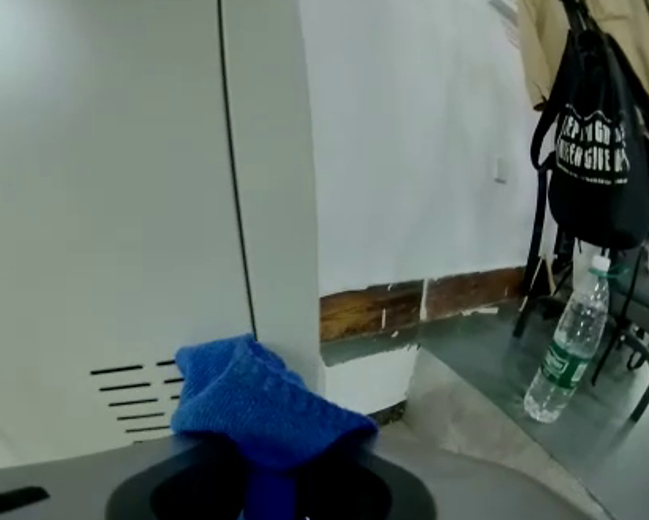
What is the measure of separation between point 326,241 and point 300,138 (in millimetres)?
503

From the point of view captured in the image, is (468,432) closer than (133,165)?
No

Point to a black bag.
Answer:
(600, 149)

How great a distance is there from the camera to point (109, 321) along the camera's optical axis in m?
0.073

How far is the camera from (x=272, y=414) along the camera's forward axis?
2.76 inches

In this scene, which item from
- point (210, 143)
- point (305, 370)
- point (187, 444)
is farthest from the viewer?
point (305, 370)

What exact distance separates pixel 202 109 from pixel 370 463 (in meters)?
0.129

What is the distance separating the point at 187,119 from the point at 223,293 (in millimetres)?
68

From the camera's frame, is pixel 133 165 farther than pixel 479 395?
No

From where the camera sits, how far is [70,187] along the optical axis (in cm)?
5.9

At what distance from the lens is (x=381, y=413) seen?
2.179 ft

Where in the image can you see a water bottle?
(569, 340)

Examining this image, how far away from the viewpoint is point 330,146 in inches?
22.24

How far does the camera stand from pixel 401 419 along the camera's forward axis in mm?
700

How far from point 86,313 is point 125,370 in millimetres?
33

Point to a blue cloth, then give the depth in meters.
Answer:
(259,425), 0.068 meters

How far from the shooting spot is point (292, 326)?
108mm

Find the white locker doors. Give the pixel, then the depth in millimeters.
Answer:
(63, 212), 59 millimeters

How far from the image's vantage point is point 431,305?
78.8cm

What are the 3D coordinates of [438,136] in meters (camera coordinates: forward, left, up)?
(0.691, -0.343, 0.370)

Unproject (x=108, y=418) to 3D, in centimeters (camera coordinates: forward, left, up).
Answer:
(7.6, 11.4, -8.1)
